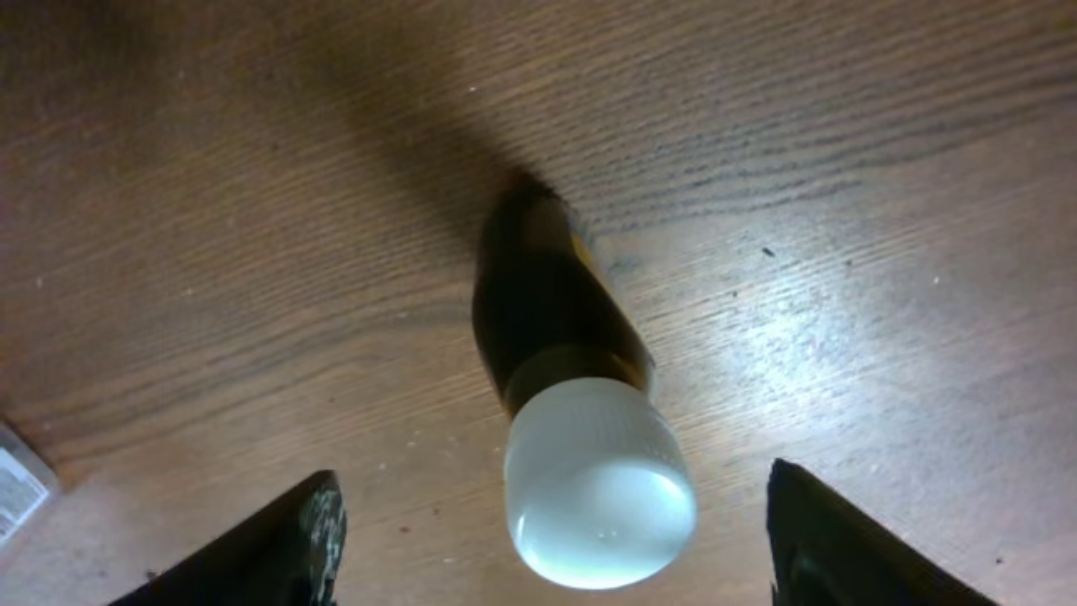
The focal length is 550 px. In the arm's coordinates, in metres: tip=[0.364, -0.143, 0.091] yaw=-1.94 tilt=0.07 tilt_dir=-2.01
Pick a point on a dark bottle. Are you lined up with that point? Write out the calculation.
Dark bottle: at (599, 499)
Going straight down, the gripper lands at: (532, 501)
Offset right in the image ≈ 0.009 m
Offset up in the image ≈ 0.012 m
Image right, in the arm's axes = (cos(yaw), sin(yaw)) = (cos(-1.94), sin(-1.94)) = (-0.361, -0.933)
Image up, in the arm's axes = (-sin(yaw), cos(yaw)) = (0.933, -0.361)
Move = offset right × image right + offset up × image up = 0.009 × (-0.361, -0.933) + 0.012 × (0.933, -0.361) = (0.008, -0.013) m
Goal = tip + move = (0.364, -0.143) + (0.008, -0.013) = (0.372, -0.156) m
Length of the move = √(0.008² + (-0.013)²) = 0.015 m
Lined up (within 0.02 m)? 0.015 < 0.02, so yes
